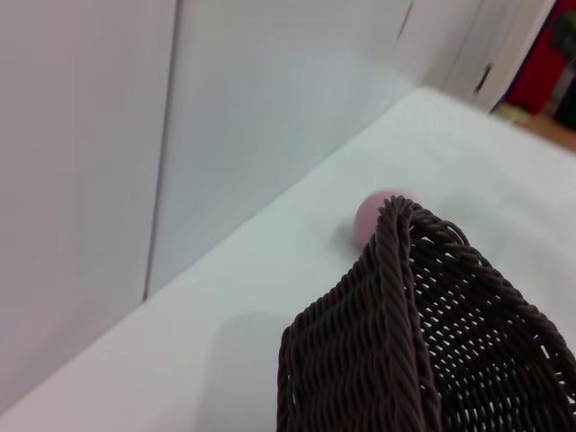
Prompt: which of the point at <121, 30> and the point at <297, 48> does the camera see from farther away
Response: The point at <297, 48>.

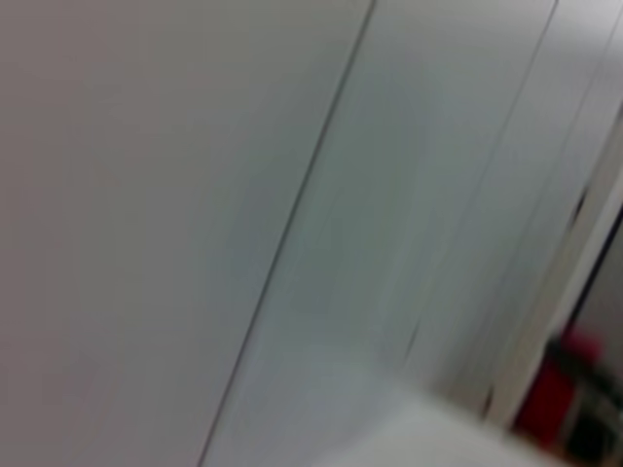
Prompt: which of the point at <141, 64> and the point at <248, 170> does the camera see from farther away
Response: The point at <248, 170>.

